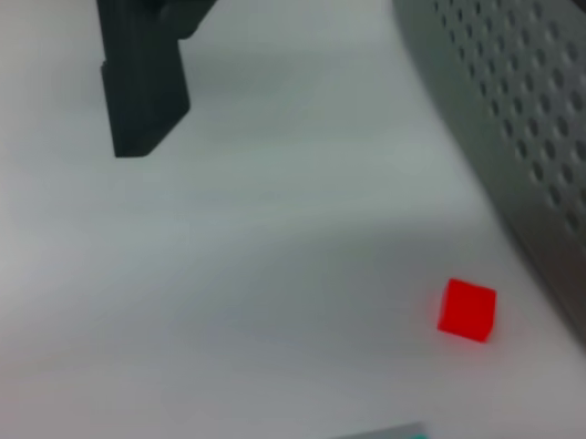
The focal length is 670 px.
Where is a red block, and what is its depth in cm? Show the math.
Pixel: (469, 303)
Opposite edges: (461, 334), (475, 285)
Apparent size = sqrt((475 - 461)^2 + (334 - 285)^2) = 51 px
Actual size ≈ 1.7 cm
Depth = focal length * actual size / apparent size = 670 * 1.7 / 51 = 22.3 cm
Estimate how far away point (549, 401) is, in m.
0.209
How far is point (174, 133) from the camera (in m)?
0.280
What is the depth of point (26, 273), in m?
0.236
